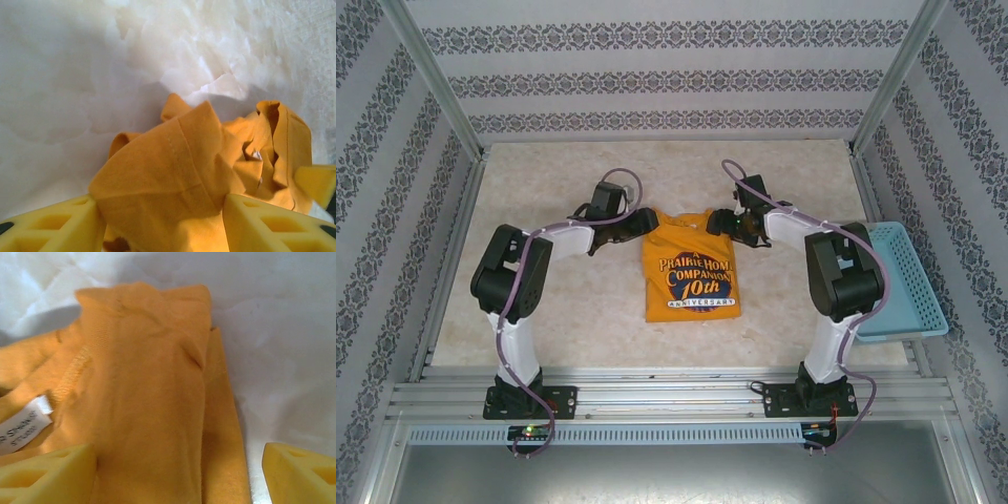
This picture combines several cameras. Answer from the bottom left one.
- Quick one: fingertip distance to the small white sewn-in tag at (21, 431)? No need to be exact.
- Roughly 90 mm
